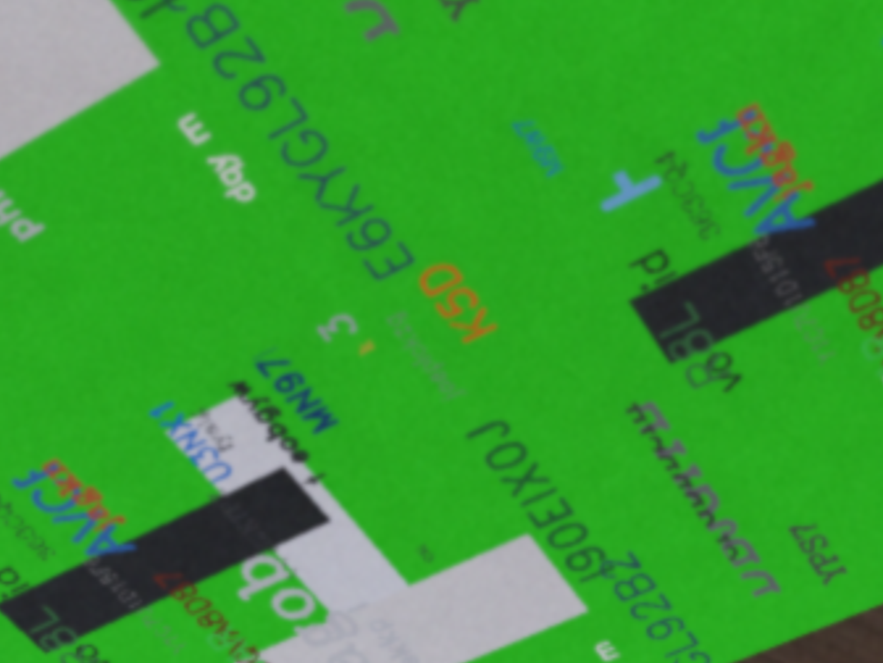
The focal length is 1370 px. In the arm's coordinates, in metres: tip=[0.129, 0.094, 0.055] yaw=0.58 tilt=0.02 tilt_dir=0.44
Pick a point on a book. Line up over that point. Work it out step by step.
Book: pixel (453, 109)
Spot straight below the gripper: (433, 267)
Gap right in the picture ~ 0.000 m
Gap up in the picture ~ 0.015 m
Picture right, in the arm's axes = (cos(yaw), sin(yaw)) = (cos(0.58), sin(0.58)) = (0.836, 0.548)
Picture up, in the arm's axes = (-sin(yaw), cos(yaw)) = (-0.548, 0.836)
Move = gap right * picture right + gap up * picture up = 0.000 * (0.836, 0.548) + 0.015 * (-0.548, 0.836) = (-0.008, 0.013) m
Goal = tip + move = (0.129, 0.094) + (-0.008, 0.013) = (0.121, 0.107) m
Distance to move = sqrt((-0.008)**2 + 0.013**2) = 0.015 m
Lined up before moving (within 0.02 m)? 0.015 < 0.02, so yes
